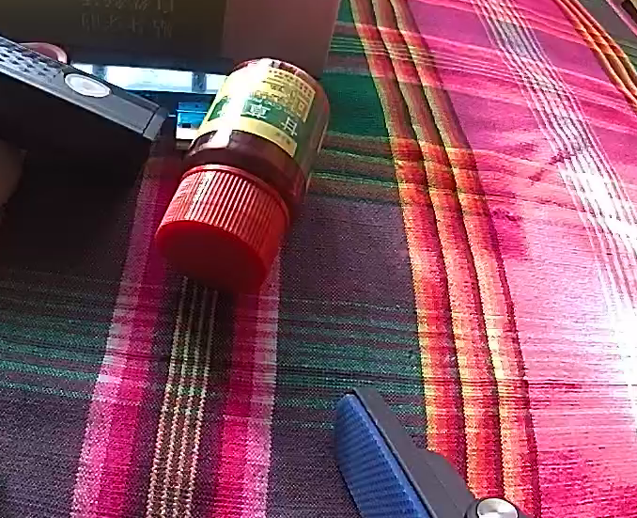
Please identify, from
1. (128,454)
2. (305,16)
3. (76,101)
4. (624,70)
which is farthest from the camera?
(624,70)

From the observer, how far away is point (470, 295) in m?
0.158

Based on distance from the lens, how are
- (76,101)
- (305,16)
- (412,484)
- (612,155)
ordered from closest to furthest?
(412,484) < (76,101) < (305,16) < (612,155)

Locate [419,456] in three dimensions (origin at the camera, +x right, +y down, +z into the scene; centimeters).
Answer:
(1.9, 3.3, 9.5)

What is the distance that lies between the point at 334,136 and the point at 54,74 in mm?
90

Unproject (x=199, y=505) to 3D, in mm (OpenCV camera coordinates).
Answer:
(-22, 50, 109)

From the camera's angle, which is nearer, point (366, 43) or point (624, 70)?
point (366, 43)

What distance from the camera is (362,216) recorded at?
0.167 m

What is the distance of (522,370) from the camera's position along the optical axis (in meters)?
0.147

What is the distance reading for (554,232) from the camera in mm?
181

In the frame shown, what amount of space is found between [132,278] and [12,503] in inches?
2.45

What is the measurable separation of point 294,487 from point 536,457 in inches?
2.45

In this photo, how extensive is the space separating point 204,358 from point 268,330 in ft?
0.056

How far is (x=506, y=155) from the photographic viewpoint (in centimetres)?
19.9

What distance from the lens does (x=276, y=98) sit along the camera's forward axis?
13.9 cm

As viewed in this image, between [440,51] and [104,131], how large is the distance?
0.157 metres

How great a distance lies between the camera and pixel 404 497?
0.087 m

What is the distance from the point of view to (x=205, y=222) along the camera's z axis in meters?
0.119

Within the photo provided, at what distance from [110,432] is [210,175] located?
6.1 centimetres

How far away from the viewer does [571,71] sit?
0.843 feet

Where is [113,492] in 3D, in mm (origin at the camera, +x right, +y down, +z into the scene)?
(-39, 48, 105)

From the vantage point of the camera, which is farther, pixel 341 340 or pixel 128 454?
pixel 341 340

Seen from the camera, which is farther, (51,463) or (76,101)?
(76,101)
